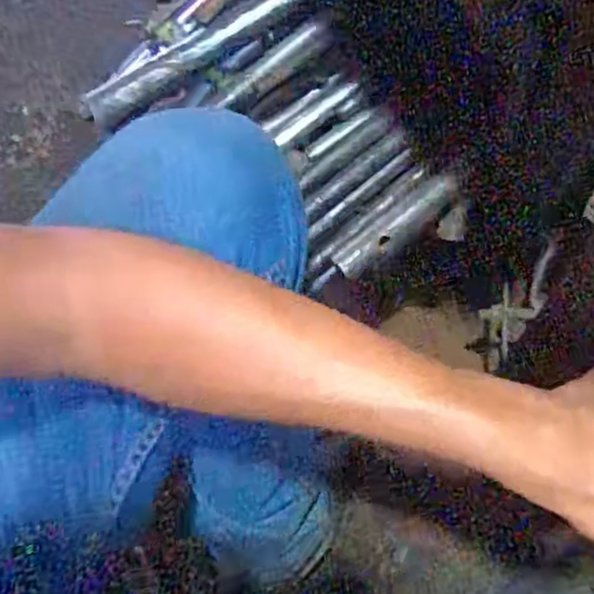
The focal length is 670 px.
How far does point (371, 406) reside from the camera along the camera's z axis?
12.41 inches

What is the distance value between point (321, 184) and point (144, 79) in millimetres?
167

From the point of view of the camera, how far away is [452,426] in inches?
12.14

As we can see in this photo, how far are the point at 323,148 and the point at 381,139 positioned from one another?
0.050 m

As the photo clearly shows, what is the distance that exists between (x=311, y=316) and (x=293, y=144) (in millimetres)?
281

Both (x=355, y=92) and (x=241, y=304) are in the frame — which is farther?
(x=355, y=92)

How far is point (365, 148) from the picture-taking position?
0.544 meters

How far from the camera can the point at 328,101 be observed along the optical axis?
0.569m

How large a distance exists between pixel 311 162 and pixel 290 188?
0.160m

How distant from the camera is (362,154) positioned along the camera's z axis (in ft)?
1.773

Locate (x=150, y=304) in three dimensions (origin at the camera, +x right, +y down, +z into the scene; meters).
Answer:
(-0.064, 0.003, 0.314)

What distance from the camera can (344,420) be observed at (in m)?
0.323

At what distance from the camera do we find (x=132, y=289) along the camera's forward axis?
31.2cm

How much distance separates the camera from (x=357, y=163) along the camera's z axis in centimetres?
53.8

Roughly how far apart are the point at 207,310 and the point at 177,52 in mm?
310

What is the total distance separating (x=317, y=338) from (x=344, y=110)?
0.299 m

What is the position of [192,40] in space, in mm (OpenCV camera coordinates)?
(-85, -207, 544)

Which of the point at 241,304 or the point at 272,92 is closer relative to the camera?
the point at 241,304

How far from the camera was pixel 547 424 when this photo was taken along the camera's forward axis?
0.304 m

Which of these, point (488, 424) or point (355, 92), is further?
point (355, 92)

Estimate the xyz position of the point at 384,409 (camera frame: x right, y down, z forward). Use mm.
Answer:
(41, 52, 315)
